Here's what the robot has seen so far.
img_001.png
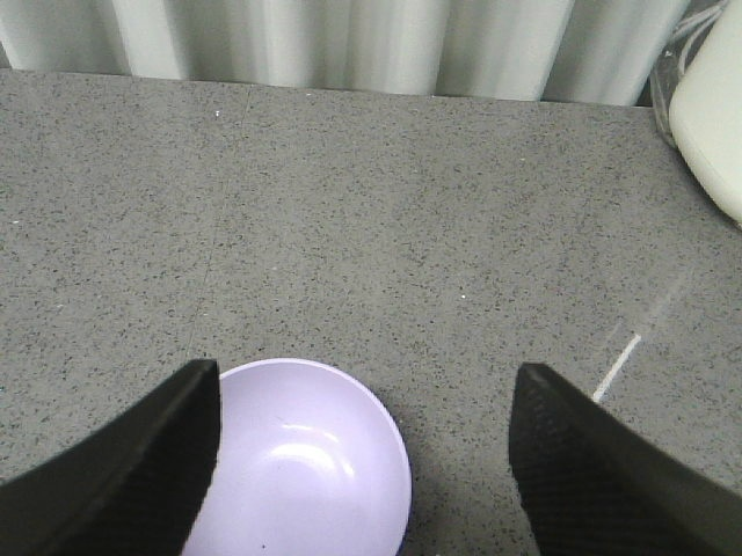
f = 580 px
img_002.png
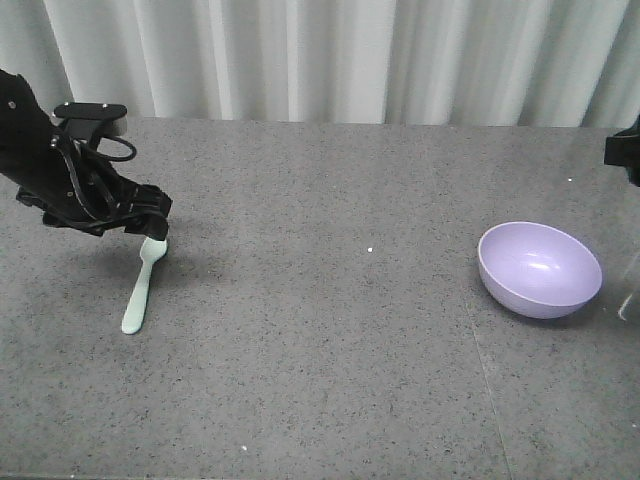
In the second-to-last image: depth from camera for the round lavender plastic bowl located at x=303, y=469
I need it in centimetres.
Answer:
33.7 centimeters.
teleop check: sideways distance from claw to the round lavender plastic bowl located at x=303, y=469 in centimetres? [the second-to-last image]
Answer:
Left: 3.8 centimeters.
